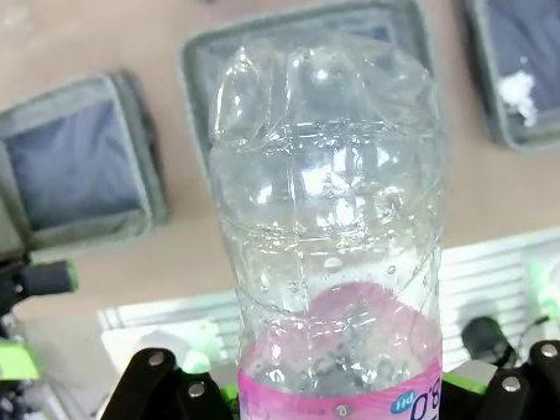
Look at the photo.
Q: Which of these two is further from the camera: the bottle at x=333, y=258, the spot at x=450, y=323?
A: spot at x=450, y=323
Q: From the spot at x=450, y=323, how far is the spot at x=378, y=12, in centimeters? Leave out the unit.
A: 56.6
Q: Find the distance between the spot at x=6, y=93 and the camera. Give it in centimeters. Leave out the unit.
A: 61.1
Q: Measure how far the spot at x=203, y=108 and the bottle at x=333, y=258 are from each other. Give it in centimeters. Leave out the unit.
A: 49.0
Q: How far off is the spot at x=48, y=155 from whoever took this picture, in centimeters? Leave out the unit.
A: 62.3
